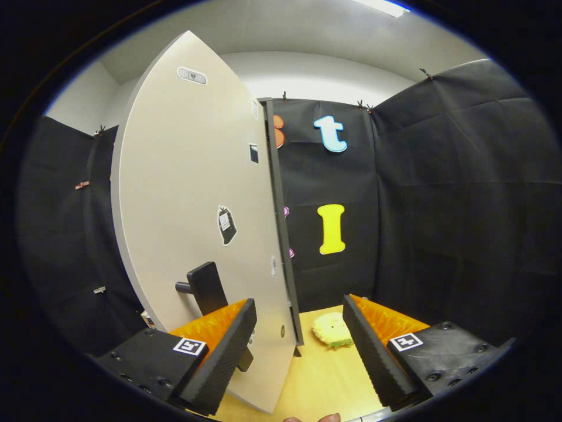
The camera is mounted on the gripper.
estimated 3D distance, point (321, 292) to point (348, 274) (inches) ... 8.6
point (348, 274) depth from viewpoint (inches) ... 44.0
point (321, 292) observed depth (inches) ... 43.3
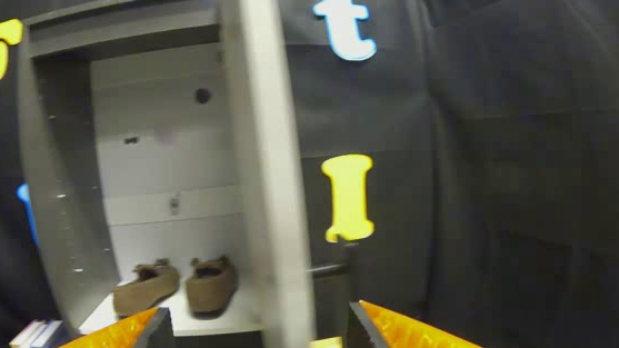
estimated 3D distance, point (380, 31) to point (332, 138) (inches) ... 19.2
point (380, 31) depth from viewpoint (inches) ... 47.4
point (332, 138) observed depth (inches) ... 46.1
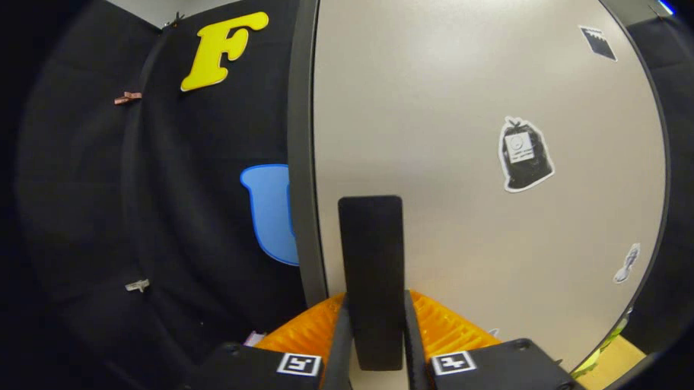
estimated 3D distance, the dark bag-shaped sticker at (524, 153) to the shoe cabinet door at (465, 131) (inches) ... 1.8
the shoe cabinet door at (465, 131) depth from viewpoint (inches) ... 5.4
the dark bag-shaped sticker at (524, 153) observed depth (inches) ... 5.2
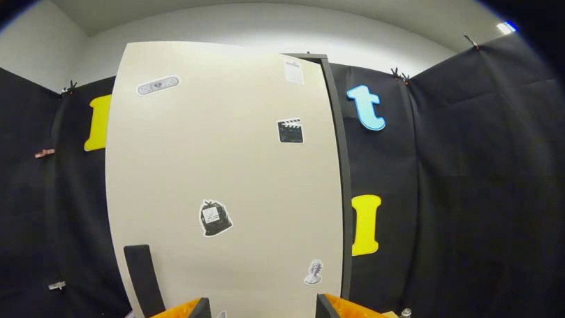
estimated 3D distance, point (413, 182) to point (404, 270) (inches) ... 21.6
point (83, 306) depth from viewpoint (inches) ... 18.0
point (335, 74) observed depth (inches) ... 44.9
